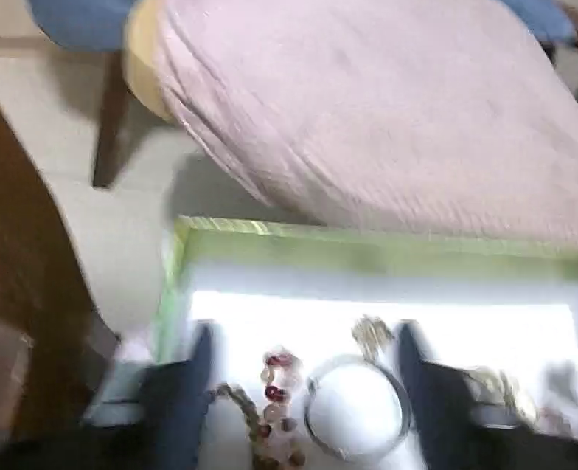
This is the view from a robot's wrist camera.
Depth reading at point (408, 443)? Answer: About 22.7 cm
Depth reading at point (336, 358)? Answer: About 24.9 cm
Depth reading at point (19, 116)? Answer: About 87.9 cm
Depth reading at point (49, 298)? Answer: About 14.6 cm
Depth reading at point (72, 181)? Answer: About 80.7 cm
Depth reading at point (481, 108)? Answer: About 29.0 cm
